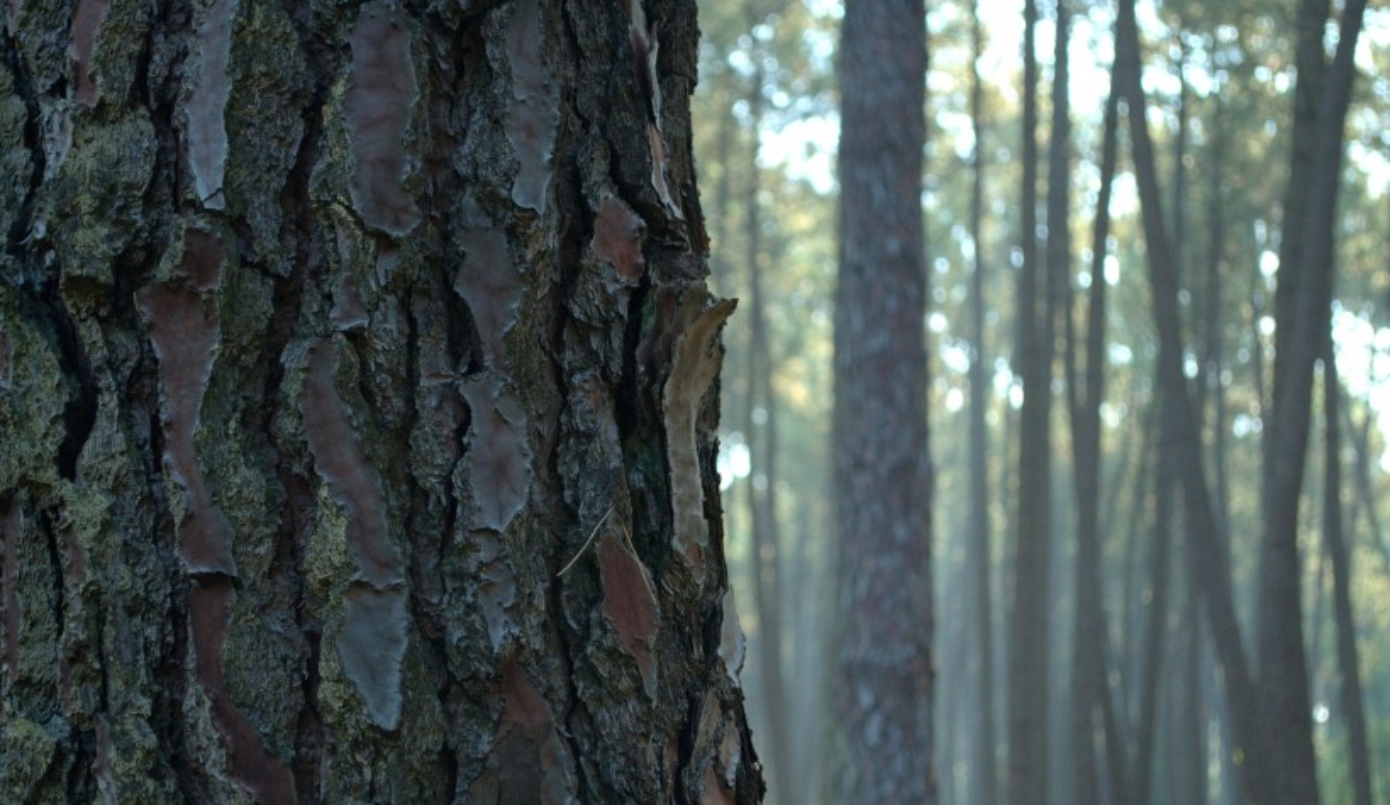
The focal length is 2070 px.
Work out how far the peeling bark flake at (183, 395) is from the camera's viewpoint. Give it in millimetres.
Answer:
824 mm.
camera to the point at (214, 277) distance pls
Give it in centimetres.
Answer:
82.8 cm.
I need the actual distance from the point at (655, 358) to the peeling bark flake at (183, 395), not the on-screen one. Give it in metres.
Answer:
0.194 m.
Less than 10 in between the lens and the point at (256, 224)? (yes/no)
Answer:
No.
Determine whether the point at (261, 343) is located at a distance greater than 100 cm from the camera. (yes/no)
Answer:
No.
